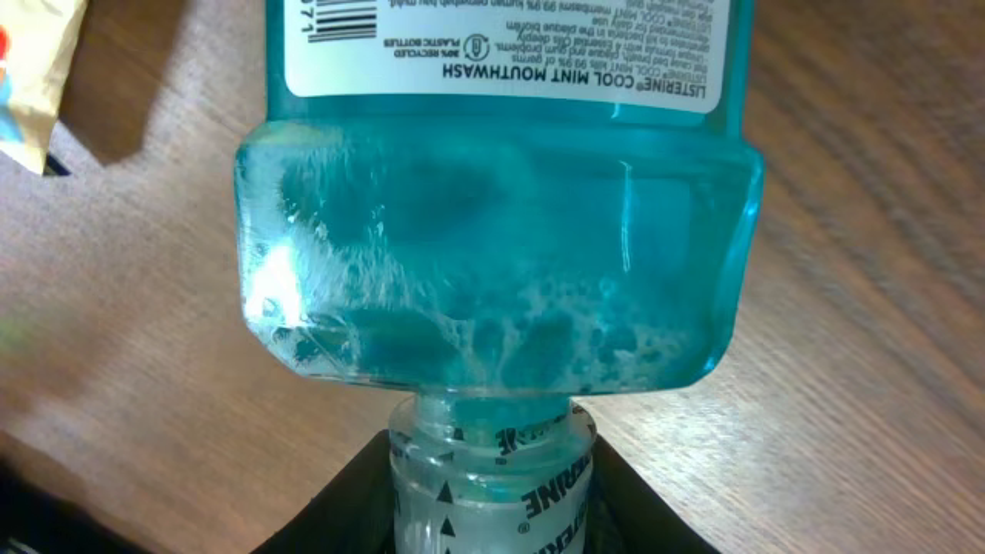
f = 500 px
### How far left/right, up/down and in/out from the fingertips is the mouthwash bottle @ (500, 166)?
Move 0.2 centimetres right, 5.8 centimetres up and 1.4 centimetres back.

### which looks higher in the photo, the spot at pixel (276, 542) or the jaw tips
In the photo, the jaw tips appear higher than the spot at pixel (276, 542).

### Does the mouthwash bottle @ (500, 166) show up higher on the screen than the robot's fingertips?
Yes.

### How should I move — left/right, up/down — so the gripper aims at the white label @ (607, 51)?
The offset is 1.5 centimetres right and 7.1 centimetres up.

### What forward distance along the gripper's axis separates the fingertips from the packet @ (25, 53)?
That'd be 6.0 centimetres.

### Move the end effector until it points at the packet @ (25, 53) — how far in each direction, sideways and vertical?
Adjust 11.3 centimetres left and 7.0 centimetres up.

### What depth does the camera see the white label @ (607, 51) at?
Looks like 6.0 centimetres.

